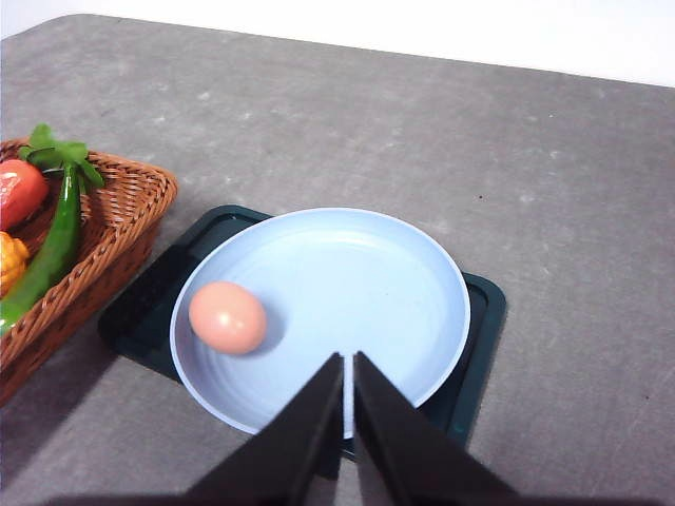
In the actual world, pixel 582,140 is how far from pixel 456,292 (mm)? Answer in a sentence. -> The segment joining pixel 582,140 and pixel 456,292 has a length of 293 mm.
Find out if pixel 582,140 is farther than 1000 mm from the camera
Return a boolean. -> false
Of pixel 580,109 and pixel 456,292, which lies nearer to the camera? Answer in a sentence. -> Of the two, pixel 580,109 and pixel 456,292, the one nearest the camera is pixel 456,292.
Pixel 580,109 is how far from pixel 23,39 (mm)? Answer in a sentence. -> The distance separating pixel 23,39 and pixel 580,109 is roughly 849 mm.
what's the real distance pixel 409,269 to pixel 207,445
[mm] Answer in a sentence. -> The 3D distance between pixel 409,269 and pixel 207,445 comes to 184 mm.
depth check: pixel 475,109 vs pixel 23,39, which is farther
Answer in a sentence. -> In this photo, of pixel 475,109 and pixel 23,39, the more distant one is pixel 23,39.
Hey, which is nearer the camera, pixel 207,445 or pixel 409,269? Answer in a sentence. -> Of pixel 409,269 and pixel 207,445, the one nearer the lens is pixel 207,445.
